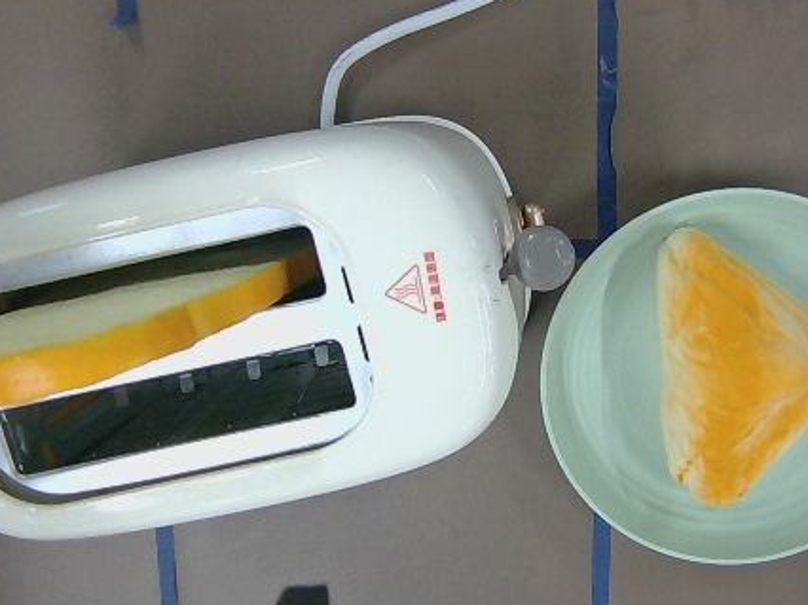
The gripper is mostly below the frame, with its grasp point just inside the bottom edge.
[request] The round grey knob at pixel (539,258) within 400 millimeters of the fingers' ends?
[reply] Yes.
